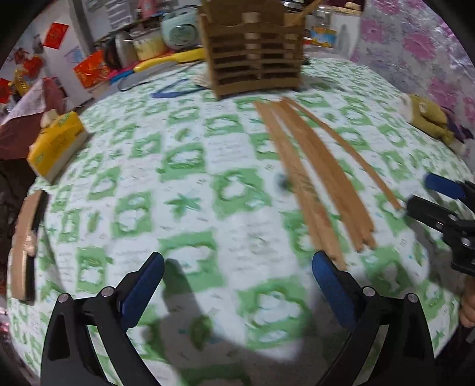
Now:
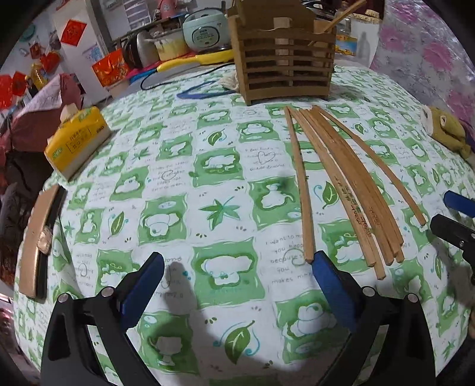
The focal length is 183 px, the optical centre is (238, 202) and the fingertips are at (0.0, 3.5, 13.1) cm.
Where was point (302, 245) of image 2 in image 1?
[261, 233]
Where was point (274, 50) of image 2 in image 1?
[243, 44]
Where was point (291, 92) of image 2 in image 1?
[261, 85]
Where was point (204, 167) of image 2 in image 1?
[170, 163]
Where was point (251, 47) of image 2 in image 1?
[219, 43]
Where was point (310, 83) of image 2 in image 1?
[279, 75]
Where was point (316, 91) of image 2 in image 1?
[286, 83]
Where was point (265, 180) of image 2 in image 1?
[226, 171]
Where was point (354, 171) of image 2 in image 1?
[320, 158]
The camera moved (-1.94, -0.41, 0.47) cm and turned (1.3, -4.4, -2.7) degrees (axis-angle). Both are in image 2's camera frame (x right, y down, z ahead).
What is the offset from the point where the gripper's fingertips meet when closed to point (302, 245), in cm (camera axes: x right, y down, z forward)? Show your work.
Same point in image 1: (261, 233)
Lens distortion: too large to triangulate
Depth by eye ≈ 11.8 cm
Right of the camera ≈ 4.4 cm
Down from the camera ≈ 2.9 cm
Offset = (right, down, depth) − fingertips = (4.4, 2.9, 11.8) − (0.0, 3.5, 13.1) = (4.4, -0.6, -1.3) cm
If I closed now, would that point be between the fingertips? maybe
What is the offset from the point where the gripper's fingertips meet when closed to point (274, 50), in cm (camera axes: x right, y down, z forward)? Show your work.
Same point in image 1: (243, 44)
Lens distortion: too large to triangulate
Depth by eye ≈ 17.4 cm
Right of the camera ≈ 4.7 cm
Down from the camera ≈ -20.0 cm
Offset = (right, down, depth) − fingertips = (4.7, -20.0, 17.4) − (0.0, 3.5, 13.1) = (4.7, -23.5, 4.3) cm
If I closed now, would that point be between the fingertips? no
